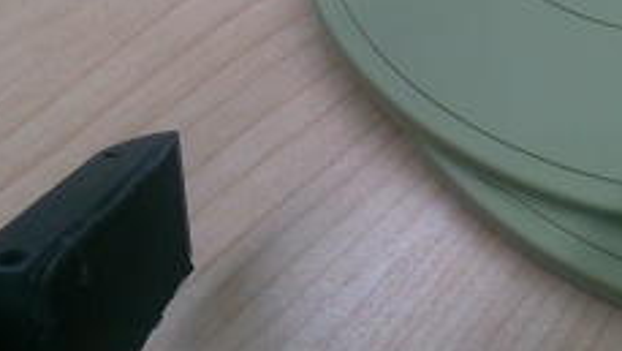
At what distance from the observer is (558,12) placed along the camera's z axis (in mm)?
102

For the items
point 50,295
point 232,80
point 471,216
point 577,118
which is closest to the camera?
point 50,295

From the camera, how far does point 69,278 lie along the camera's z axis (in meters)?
0.067

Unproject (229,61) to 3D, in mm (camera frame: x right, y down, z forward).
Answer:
(-19, -27, 138)

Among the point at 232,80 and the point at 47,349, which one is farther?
the point at 232,80

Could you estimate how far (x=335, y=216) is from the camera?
0.118m

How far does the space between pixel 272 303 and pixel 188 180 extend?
0.032m

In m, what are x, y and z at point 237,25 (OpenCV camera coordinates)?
(-0.017, -0.036, 0.143)

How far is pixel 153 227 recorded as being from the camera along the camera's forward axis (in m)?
0.082

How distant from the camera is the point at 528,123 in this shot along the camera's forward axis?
0.093 meters

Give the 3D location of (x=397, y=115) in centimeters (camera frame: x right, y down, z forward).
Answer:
(1.5, -1.0, 10.1)

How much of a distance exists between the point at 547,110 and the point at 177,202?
0.060m

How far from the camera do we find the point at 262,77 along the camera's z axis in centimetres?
13.5

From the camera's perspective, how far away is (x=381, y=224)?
0.379ft

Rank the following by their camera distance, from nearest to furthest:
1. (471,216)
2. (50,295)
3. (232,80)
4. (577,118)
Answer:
(50,295)
(577,118)
(471,216)
(232,80)

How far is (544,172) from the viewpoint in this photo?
9.0 centimetres

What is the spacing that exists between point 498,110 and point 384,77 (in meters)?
0.020

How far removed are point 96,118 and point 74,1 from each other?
0.038m

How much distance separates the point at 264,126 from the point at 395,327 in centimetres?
5.0

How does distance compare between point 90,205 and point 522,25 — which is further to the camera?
point 522,25

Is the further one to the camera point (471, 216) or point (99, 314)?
point (471, 216)

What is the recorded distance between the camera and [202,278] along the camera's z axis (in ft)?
0.382
